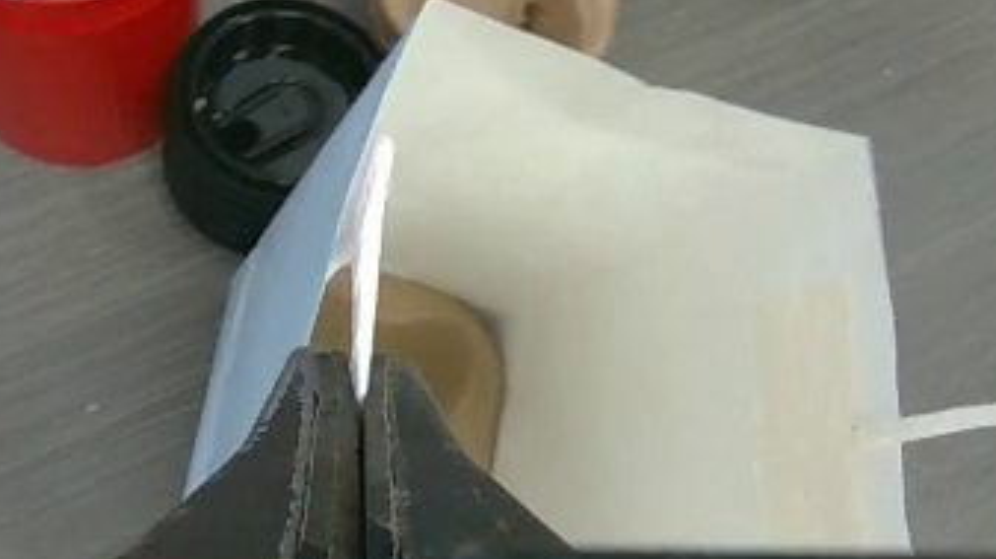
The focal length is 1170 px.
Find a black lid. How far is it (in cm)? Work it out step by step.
Position in the image: (270, 75)
Edge pixels: (178, 205), (318, 4)
Size in pixels = sqrt((318 - 178)^2 + (205 - 4)^2) = 245 px
Actual size: about 10.0 cm
Depth = focal length * actual size / size in pixels = 1170 * 10.0 / 245 = 47.8 cm
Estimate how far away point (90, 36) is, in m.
0.40
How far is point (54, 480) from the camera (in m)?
0.47
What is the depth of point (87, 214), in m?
0.51
